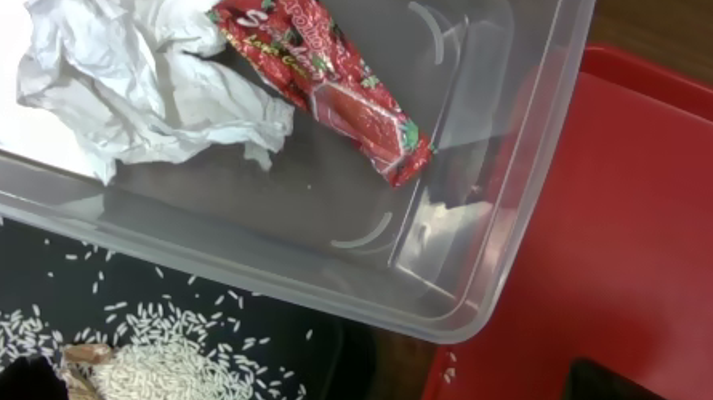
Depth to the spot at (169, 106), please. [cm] 24.1
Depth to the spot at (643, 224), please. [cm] 33.6
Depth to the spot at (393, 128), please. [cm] 28.2
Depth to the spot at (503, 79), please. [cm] 28.5
